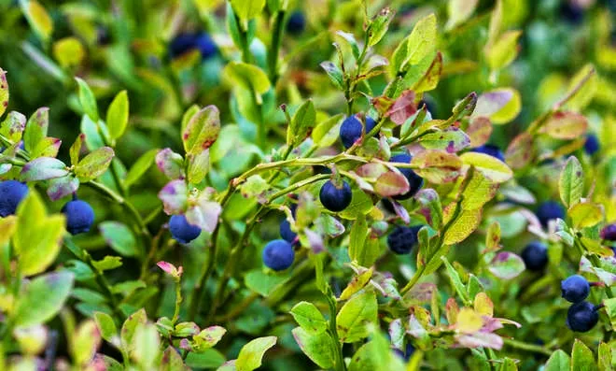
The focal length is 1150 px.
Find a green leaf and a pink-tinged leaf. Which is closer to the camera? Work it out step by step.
Green leaf: at (42, 298), depth ≈ 20.7 cm
Pink-tinged leaf: at (437, 165), depth ≈ 23.5 cm
Compare the depths: 20.7 < 23.5
Closer to the camera: green leaf
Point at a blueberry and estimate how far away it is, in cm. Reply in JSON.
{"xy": [409, 177], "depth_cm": 24.9}
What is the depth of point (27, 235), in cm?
20.8
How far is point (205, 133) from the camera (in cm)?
24.6
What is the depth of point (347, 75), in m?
0.250
